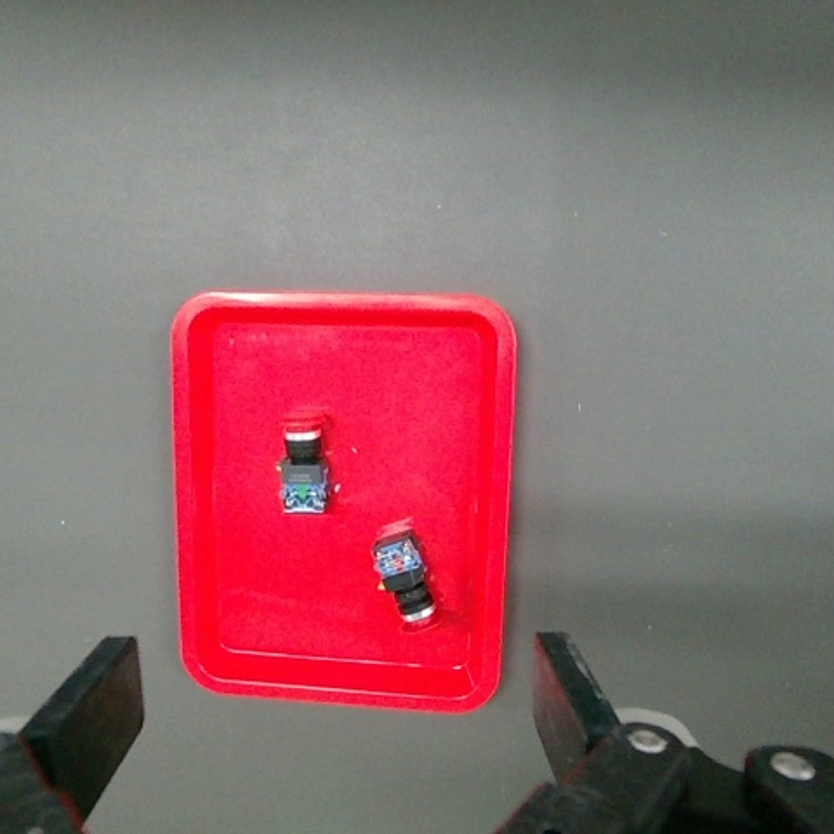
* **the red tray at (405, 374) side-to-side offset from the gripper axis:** right by 0.03 metres
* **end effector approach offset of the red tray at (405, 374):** 0.38 metres
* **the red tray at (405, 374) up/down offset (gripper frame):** up by 0.07 metres
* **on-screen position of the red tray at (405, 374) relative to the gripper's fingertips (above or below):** above
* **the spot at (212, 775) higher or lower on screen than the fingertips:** lower
